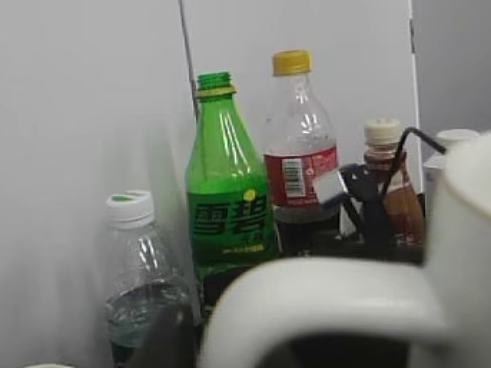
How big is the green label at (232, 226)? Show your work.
Actual span: about 5.9 cm
Edges: (191, 232), (270, 222)
Apparent span = sqrt((270 - 191)^2 + (232 - 222)^2) = 80 px
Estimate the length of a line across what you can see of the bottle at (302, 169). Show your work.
Actual span: about 16.4 cm
Edges: (290, 50), (310, 246)
Apparent span = sqrt((310 - 290)^2 + (246 - 50)^2) = 197 px
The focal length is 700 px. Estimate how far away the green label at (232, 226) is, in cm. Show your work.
Depth = focal length * actual span / apparent span = 700 * 5.9 / 80 = 51.6 cm
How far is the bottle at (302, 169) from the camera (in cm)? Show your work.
Depth = focal length * actual span / apparent span = 700 * 16.4 / 197 = 58.3 cm
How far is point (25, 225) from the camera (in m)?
0.510
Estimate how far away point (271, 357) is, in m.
0.098
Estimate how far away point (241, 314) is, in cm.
8.8
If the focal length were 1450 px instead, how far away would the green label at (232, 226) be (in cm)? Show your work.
Depth = focal length * actual span / apparent span = 1450 * 5.9 / 80 = 106.9 cm
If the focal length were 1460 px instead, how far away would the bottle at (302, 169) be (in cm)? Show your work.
Depth = focal length * actual span / apparent span = 1460 * 16.4 / 197 = 121.5 cm
